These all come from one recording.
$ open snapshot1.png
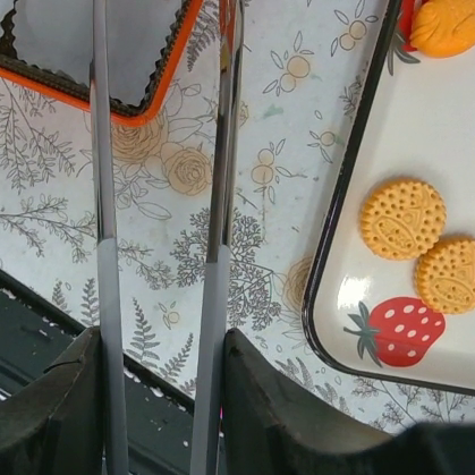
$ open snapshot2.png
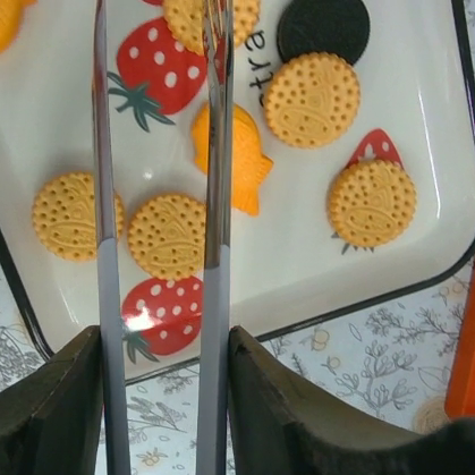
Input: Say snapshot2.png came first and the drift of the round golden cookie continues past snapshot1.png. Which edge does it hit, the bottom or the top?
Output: the bottom
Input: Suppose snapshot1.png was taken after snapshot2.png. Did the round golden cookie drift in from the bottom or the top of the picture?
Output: the top
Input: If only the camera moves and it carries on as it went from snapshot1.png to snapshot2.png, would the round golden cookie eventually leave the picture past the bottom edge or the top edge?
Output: the top edge
